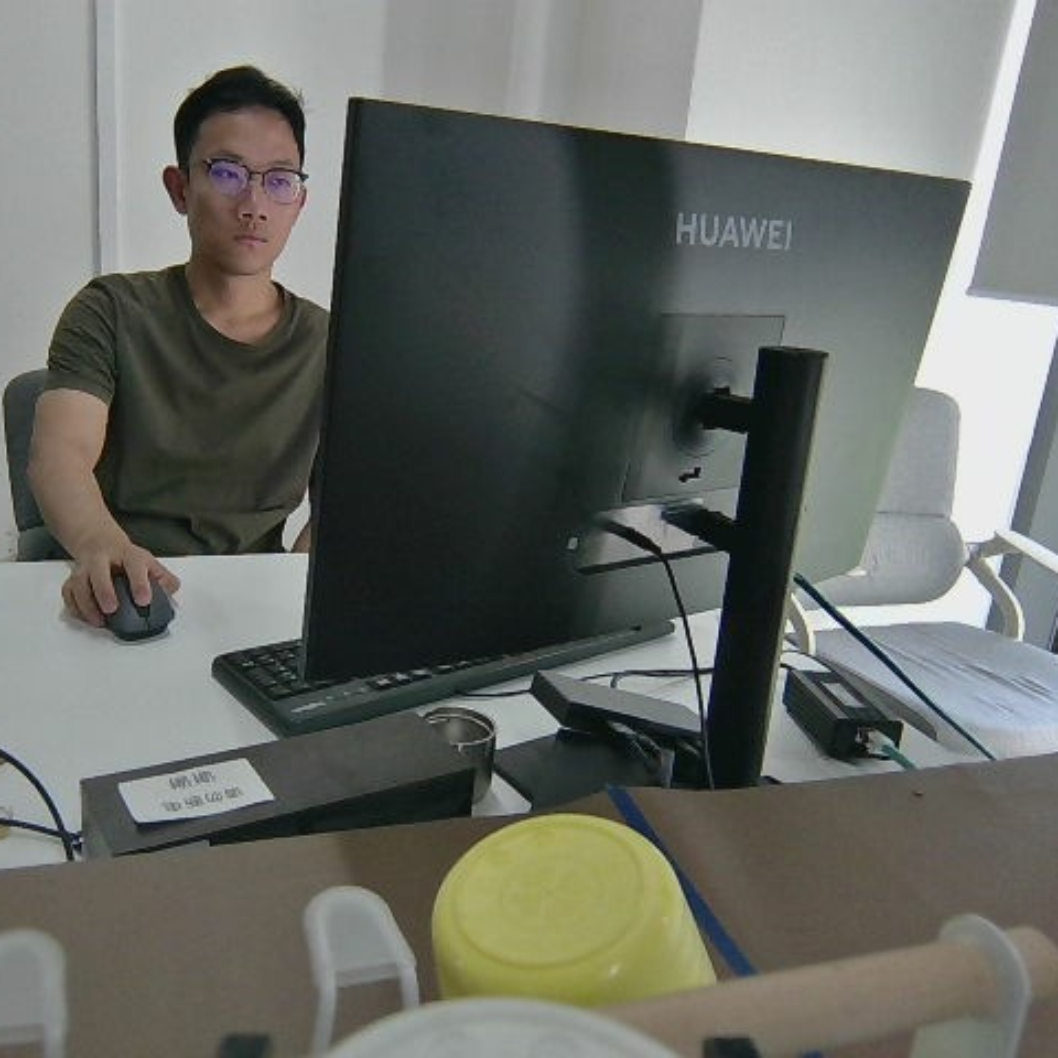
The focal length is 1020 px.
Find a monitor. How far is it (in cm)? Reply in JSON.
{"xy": [552, 287], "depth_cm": 56.8}
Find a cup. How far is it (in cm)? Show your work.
Position in the image: (468, 728)
Edge pixels: (451, 706), (490, 775)
Apparent span = √((490 - 451)² + (775 - 706)²) = 79 px
Physical span ≈ 5.8 cm
Distance from the camera = focal length · physical span / apparent span = 1020 · 5.8 / 79 = 74.9 cm
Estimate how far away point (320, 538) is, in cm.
55.8
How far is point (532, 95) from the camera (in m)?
1.96
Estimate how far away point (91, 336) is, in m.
1.38
